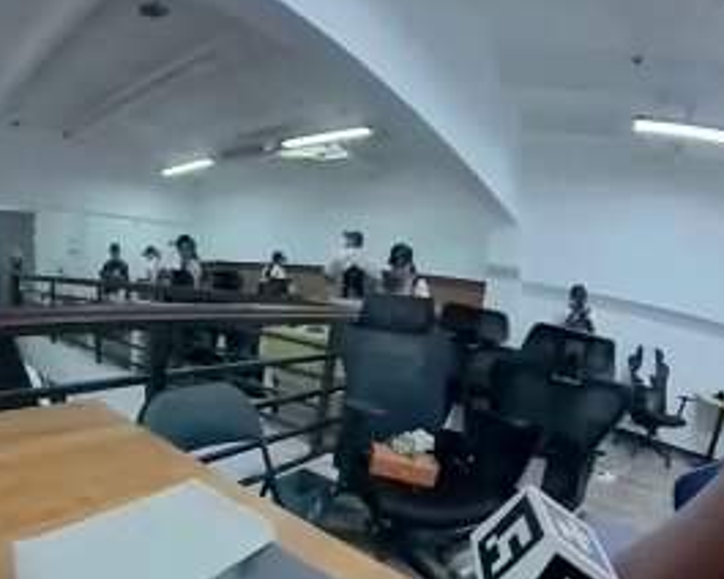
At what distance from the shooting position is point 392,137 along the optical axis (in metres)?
6.07

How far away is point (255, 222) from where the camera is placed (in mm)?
6831

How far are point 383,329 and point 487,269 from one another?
4.26 meters

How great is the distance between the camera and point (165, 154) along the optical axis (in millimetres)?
7089

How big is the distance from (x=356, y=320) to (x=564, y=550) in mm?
1771

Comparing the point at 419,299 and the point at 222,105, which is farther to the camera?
the point at 222,105

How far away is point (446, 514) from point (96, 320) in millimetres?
1339

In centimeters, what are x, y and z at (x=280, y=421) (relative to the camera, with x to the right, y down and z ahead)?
(-62.6, 106.3, 322.3)

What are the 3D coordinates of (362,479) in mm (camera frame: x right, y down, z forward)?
(33, 709, 1509)

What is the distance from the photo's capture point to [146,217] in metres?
6.95

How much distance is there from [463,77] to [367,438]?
3185 mm

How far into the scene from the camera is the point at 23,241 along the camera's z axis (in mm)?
5263

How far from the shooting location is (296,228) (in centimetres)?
667.3

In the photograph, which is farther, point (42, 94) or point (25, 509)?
point (42, 94)

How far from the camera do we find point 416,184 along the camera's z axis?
6311 millimetres

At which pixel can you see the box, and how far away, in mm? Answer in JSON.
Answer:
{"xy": [140, 547], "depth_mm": 307}

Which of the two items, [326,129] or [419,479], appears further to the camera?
[326,129]

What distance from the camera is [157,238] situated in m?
6.56
